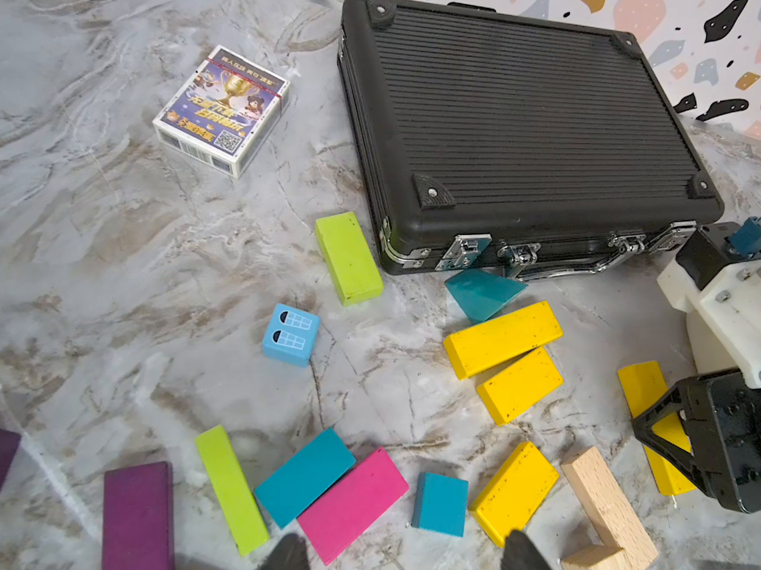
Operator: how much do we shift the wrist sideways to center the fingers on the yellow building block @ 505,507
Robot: Right 61 mm.
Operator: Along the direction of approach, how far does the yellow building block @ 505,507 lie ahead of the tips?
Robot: 116 mm.
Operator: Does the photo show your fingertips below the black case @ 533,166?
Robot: Yes.
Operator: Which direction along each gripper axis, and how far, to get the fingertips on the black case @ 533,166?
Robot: Right 93 mm, up 46 mm, forward 253 mm.
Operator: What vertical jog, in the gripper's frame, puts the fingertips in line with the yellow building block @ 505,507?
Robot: Down 124 mm.
